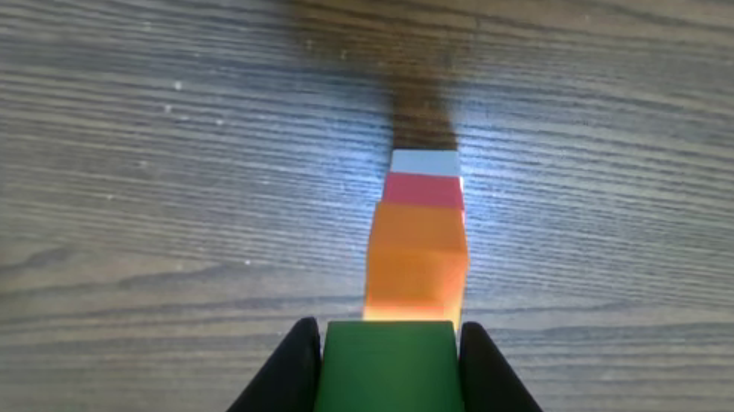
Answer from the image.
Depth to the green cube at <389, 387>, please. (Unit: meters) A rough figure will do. 0.08 meters.
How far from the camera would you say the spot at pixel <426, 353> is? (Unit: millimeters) 85 millimeters.
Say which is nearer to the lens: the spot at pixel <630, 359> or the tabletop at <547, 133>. The tabletop at <547, 133>.
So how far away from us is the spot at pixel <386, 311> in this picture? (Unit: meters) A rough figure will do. 0.13 meters.
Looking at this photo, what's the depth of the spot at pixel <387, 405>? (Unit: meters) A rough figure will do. 0.08 meters.
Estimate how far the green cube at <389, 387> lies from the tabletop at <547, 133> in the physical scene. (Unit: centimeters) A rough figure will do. 13 centimeters.
